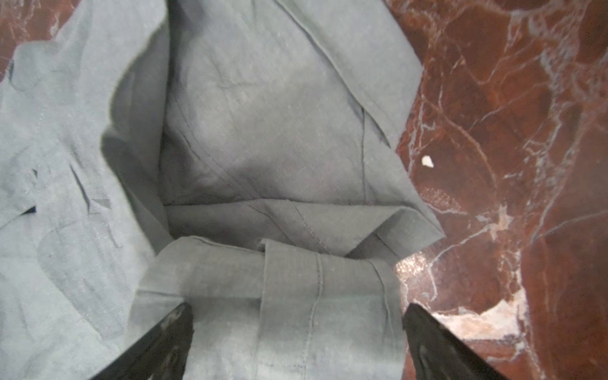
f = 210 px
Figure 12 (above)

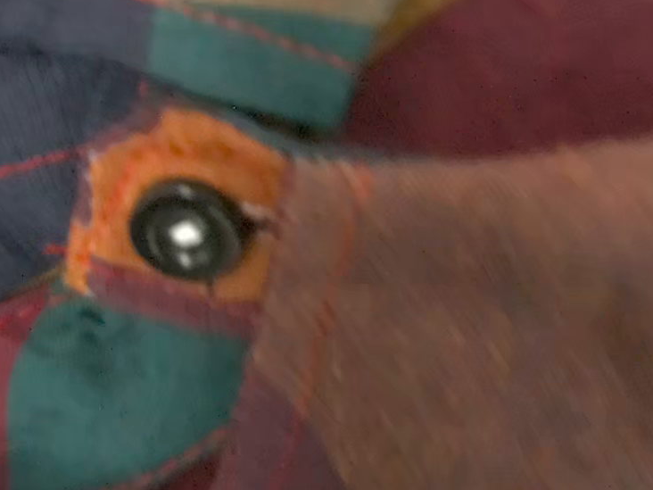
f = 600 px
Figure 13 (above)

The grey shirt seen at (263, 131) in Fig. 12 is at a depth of 0.133 m.
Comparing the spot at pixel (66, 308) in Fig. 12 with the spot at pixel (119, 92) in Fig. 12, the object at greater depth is the spot at pixel (66, 308) in Fig. 12.
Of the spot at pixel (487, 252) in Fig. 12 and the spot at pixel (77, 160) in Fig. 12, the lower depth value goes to the spot at pixel (487, 252) in Fig. 12.
